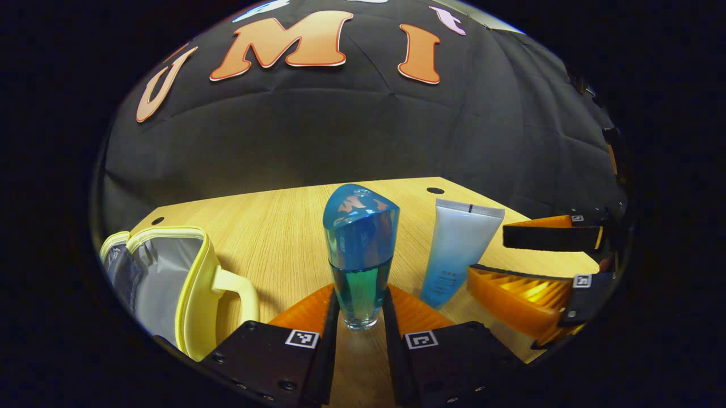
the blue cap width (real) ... 4 cm
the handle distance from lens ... 14 cm
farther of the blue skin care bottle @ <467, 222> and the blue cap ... The blue skin care bottle
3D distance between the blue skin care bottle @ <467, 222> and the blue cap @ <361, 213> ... 8 cm
